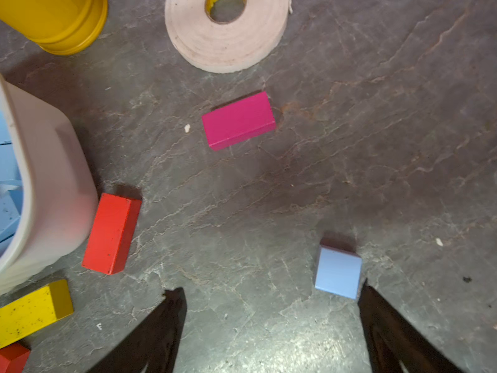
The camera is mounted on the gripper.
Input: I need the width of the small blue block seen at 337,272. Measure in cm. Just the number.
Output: 3.1
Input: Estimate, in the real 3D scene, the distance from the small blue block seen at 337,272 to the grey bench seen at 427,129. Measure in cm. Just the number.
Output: 13.3
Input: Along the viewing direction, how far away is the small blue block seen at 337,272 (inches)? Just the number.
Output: 6.1
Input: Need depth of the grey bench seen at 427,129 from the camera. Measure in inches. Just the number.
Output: 6.9
